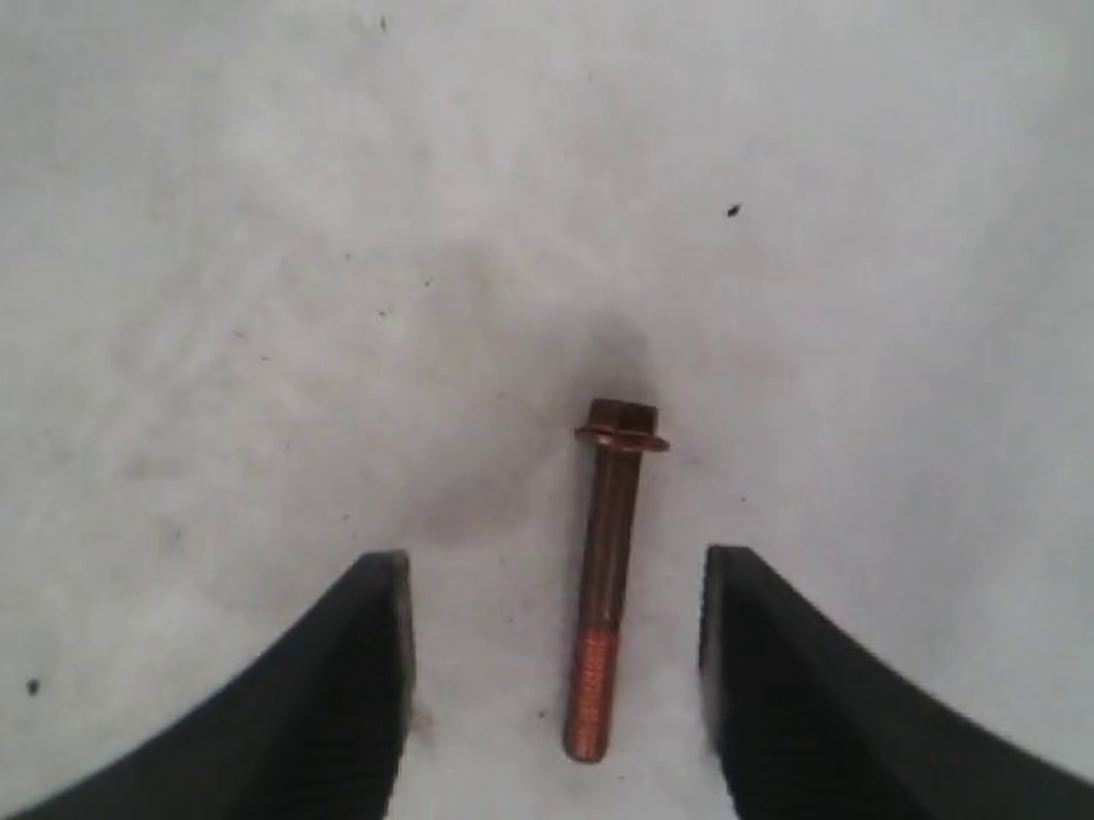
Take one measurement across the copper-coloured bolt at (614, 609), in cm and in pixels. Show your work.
True size ≈ 7.2 cm
Edge pixels: (609, 739), (623, 402)
Size in the image = √((623 − 609)² + (739 − 402)²) = 337 px
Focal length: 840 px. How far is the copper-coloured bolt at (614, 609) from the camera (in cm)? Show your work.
Depth = focal length × true size ÷ size in the image = 840 × 7.2 ÷ 337 = 17.9 cm
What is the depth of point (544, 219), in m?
0.193
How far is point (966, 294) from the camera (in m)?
0.218
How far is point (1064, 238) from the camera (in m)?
0.227
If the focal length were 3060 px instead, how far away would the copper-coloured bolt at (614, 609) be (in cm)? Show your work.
Depth = focal length × true size ÷ size in the image = 3060 × 7.2 ÷ 337 = 65.4 cm
